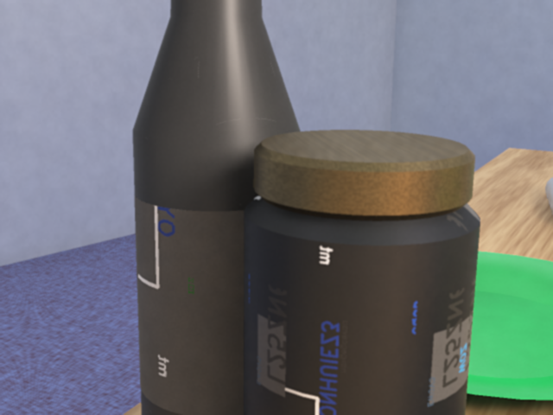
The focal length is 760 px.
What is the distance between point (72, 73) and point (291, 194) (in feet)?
9.111

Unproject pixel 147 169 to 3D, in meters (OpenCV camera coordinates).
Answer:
(-0.044, -0.013, 0.258)

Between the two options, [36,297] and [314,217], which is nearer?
[314,217]

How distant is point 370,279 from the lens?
7.54 inches

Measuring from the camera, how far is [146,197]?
0.261 meters

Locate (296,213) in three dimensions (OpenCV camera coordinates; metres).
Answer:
(0.005, 0.002, 0.200)

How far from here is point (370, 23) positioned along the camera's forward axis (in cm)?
415.8

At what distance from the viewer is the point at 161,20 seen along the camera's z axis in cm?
308.9

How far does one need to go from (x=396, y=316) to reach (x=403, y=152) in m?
0.044

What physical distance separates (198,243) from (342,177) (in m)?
0.080

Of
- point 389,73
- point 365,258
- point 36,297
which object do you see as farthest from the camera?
point 389,73

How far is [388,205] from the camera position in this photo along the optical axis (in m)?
0.190

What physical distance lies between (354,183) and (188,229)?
0.082 metres

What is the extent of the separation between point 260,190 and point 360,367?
0.178ft

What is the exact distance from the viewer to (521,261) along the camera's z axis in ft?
1.739

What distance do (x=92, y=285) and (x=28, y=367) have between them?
62.1 centimetres

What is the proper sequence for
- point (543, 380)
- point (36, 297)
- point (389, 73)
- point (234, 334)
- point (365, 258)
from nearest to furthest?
1. point (365, 258)
2. point (234, 334)
3. point (543, 380)
4. point (36, 297)
5. point (389, 73)

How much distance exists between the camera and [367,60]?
4198 millimetres

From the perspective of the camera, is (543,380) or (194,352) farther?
(543,380)

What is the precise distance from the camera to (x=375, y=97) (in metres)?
4.313

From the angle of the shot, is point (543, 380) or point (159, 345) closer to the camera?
point (159, 345)

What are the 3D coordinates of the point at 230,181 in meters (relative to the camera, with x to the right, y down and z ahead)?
(-0.015, -0.009, 0.250)

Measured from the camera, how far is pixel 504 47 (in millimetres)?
3934
